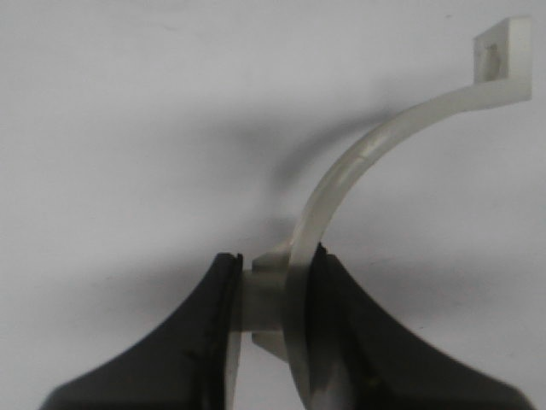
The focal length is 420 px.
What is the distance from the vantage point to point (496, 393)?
0.203ft

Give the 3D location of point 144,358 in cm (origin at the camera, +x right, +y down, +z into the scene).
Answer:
(-2.1, 2.8, 6.9)

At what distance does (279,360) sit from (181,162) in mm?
99

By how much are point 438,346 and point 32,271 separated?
0.595ft

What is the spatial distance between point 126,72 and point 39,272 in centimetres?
9.2

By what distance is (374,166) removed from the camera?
0.618ft

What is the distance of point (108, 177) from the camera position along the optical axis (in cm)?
17.9

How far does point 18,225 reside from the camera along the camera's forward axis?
0.581 ft

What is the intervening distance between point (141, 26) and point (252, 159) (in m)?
0.073

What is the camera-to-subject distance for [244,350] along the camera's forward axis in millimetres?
188

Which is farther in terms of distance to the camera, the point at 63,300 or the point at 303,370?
the point at 63,300

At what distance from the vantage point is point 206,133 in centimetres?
18.2

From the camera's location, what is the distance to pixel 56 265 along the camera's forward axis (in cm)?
17.9

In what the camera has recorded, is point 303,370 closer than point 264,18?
Yes

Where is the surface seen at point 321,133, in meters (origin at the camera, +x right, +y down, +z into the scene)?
(0.021, -0.023, 0.186)

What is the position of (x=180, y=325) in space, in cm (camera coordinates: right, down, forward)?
(-1.8, 2.7, 8.2)

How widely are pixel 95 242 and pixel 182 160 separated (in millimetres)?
51

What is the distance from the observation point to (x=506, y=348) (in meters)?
0.195

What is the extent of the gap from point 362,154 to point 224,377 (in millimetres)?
68

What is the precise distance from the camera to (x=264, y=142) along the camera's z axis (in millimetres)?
184

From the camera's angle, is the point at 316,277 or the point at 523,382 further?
the point at 523,382
